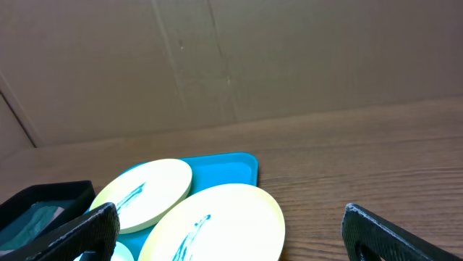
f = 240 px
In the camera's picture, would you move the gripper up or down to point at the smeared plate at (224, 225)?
down
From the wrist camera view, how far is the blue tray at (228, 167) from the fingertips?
363 mm
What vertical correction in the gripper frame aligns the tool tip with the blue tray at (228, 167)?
down by 185 mm
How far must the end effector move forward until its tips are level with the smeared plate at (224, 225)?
166 mm
